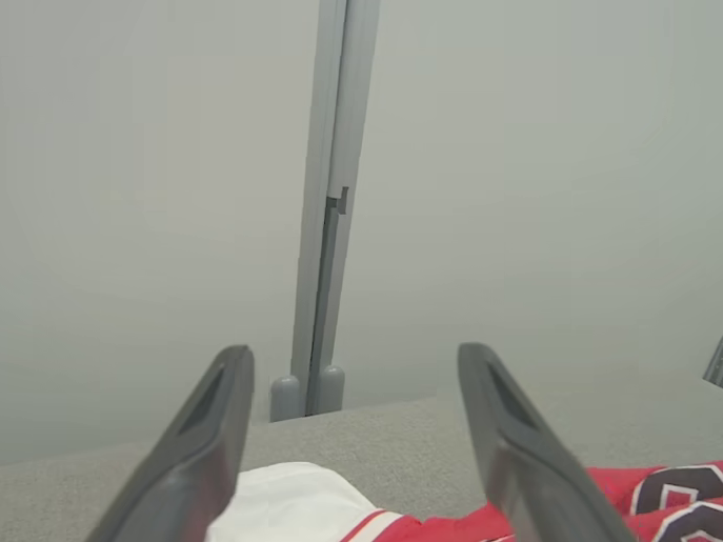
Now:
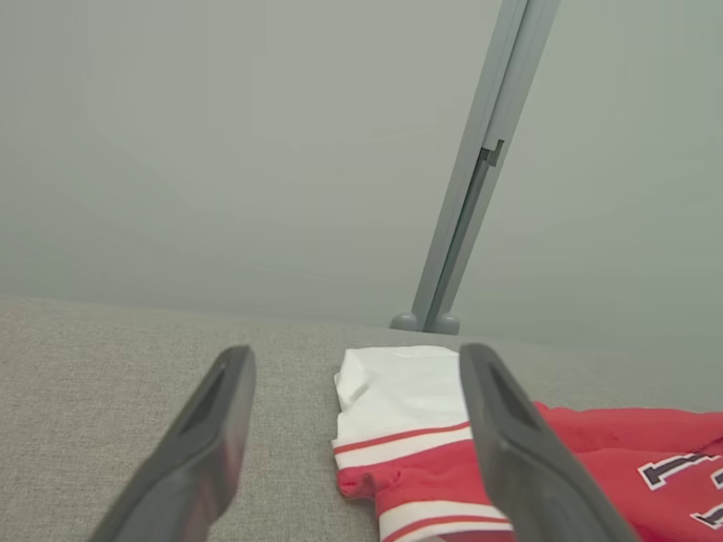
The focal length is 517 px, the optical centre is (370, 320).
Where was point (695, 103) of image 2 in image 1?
[525, 120]
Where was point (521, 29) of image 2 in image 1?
[342, 72]
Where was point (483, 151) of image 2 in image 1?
[329, 199]
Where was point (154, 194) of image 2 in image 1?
out of view
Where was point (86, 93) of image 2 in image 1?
out of view
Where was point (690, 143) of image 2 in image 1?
[529, 158]
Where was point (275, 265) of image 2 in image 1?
[125, 360]
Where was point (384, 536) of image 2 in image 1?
out of view
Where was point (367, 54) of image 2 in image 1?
[180, 119]
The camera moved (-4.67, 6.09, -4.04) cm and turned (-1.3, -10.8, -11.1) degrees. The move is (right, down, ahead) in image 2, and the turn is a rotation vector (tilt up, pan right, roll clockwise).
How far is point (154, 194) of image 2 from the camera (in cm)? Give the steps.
In image 1: out of view, so can't triangulate
Estimated depth ≈ 61.2 cm
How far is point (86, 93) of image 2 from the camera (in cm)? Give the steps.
In image 1: out of view, so can't triangulate
Estimated depth ≈ 54.6 cm
